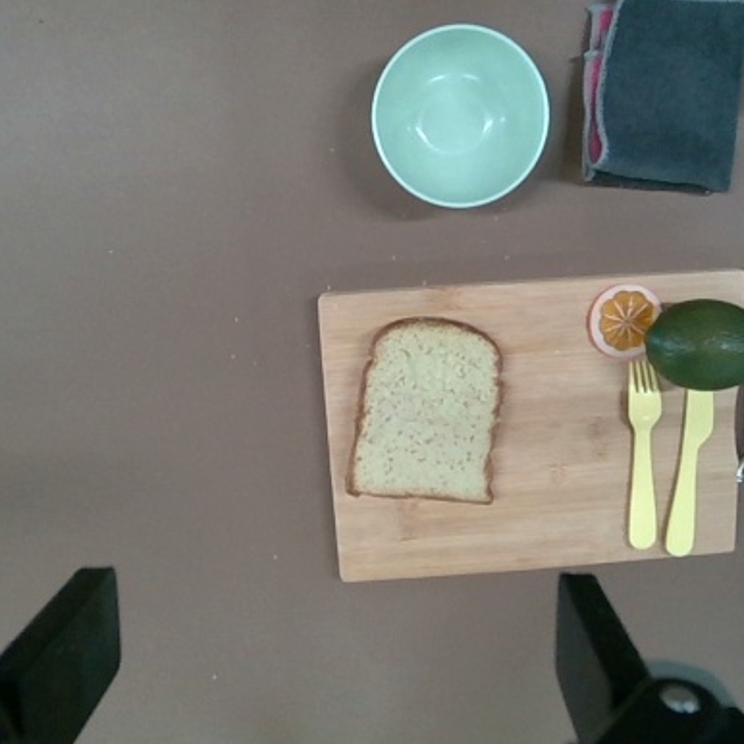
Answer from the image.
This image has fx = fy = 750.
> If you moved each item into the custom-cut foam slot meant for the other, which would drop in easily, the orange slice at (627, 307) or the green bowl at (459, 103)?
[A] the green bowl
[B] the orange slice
[B] the orange slice
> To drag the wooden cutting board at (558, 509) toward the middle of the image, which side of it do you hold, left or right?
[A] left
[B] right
[A] left
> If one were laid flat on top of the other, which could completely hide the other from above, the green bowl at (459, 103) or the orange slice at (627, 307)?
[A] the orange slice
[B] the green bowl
[B] the green bowl
